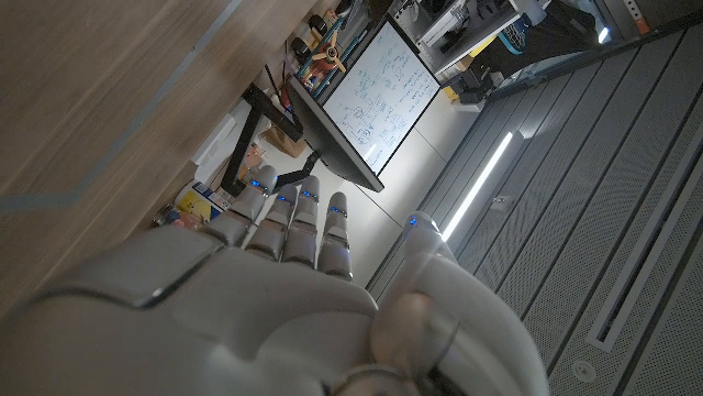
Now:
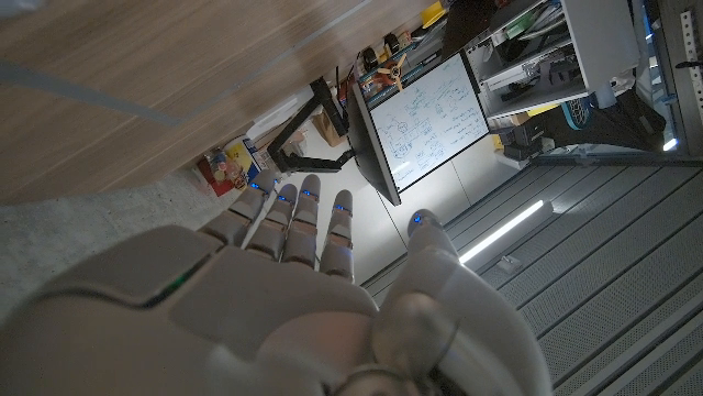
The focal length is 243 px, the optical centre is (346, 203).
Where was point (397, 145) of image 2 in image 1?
[359, 132]
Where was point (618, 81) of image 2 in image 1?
out of view
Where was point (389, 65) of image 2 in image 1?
[323, 48]
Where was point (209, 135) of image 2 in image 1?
[139, 197]
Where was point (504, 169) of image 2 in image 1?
[466, 117]
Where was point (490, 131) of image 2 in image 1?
[441, 85]
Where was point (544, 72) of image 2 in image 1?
[472, 10]
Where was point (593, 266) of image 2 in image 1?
[578, 174]
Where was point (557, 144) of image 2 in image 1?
[505, 75]
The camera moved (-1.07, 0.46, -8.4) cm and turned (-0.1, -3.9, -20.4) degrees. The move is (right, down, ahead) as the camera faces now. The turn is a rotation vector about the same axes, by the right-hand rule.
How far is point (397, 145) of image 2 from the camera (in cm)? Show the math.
In image 1: (359, 132)
Lens distortion: small
Without the rotation = (359, 132) rotated by (0.1, 3.9, 20.4) degrees = (400, 143)
Parallax in x = 400 - 397 = 3 px, too small to triangulate
Depth ≈ 226.0 cm
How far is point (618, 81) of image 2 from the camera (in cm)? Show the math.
In image 1: out of view, so can't triangulate
Depth ≈ 172.4 cm
